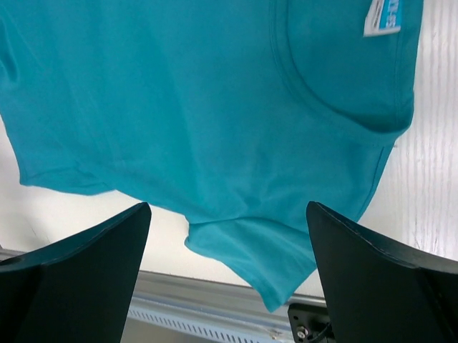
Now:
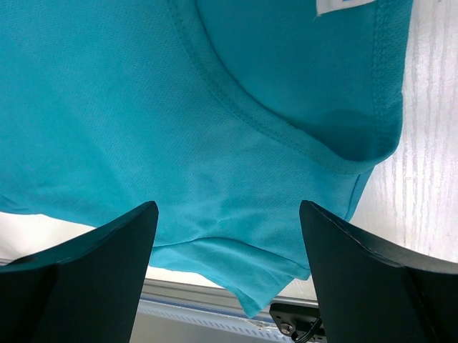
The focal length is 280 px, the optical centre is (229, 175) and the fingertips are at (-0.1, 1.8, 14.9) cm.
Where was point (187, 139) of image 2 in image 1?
[257, 117]
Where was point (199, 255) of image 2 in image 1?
[238, 232]
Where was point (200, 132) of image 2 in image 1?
[268, 112]
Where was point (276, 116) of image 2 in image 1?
[325, 104]
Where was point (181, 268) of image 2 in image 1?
[216, 252]
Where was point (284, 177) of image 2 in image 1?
[323, 156]
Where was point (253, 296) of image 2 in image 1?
[277, 285]
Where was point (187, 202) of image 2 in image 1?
[241, 177]
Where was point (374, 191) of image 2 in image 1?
[392, 172]
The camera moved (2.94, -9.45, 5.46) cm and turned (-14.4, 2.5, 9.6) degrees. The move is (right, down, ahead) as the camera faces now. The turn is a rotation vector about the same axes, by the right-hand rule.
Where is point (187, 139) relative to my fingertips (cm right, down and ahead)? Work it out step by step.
Same point in image 1: (257, 117)
Lens distortion: small
With the camera's turn undone = (257, 117) rotated by (14.4, -2.5, -9.6) degrees = (229, 35)
Shift in y = 35 - 139 = -104 px
Pixels from centre = 35 - 175 = -140 px
Depth = (focal length * move down - pixels from centre * move ahead) / shift = (280 * (-9.45) - (-140) * 5.46) / (-104) = (-2646 - (-764.4)) / (-104) = -1881.6 / (-104) = 18.1 cm
Right of the camera = (x - centre x) * depth / focal length = (187 - 229) * 18.1 / 280 = -2.7 cm
Down from the camera = (y - centre y) * depth / focal length = (139 - 175) * 18.1 / 280 = -2.3 cm
Offset = (right, down, depth) - fingertips = (-2.7, -2.3, 18.1) - (-0.1, 1.8, 14.9) = (-2.6, -4.1, 3.2) cm
Between the fingers? no
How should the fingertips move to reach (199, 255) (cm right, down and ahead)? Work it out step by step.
Same point in image 1: (238, 232)
Lens distortion: small
With the camera's turn undone = (238, 232) rotated by (14.4, -2.5, -9.6) degrees = (229, 160)
Shift in y = 160 - 255 = -95 px
Pixels from centre = 160 - 175 = -15 px
Depth = (focal length * move down - pixels from centre * move ahead) / shift = (280 * (-9.45) - (-15) * 5.46) / (-95) = (-2646 - (-81.9)) / (-95) = -2564.1 / (-95) = 27.0 cm
Right of the camera = (x - centre x) * depth / focal length = (199 - 229) * 27.0 / 280 = -2.9 cm
Down from the camera = (y - centre y) * depth / focal length = (255 - 175) * 27.0 / 280 = 7.7 cm
Offset = (right, down, depth) - fingertips = (-2.9, 7.7, 27.0) - (-0.1, 1.8, 14.9) = (-2.8, 5.9, 12.1) cm
Between the fingers? no
